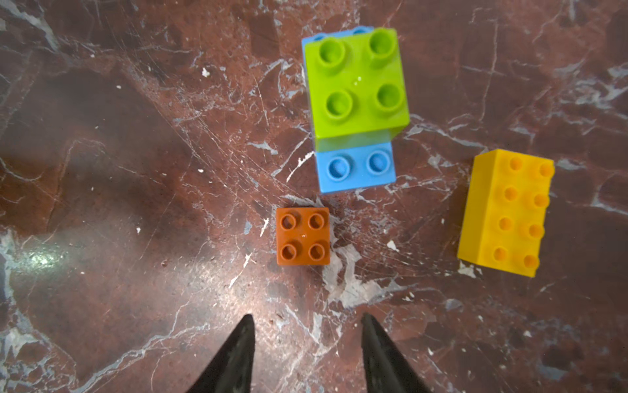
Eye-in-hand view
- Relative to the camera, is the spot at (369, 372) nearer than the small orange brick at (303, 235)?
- yes
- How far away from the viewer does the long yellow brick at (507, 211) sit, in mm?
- 125 millimetres
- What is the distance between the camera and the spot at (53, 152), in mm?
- 160 millimetres
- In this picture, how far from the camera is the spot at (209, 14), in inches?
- 6.3 inches
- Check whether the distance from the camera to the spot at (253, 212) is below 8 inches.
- yes
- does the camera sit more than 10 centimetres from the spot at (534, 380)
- yes
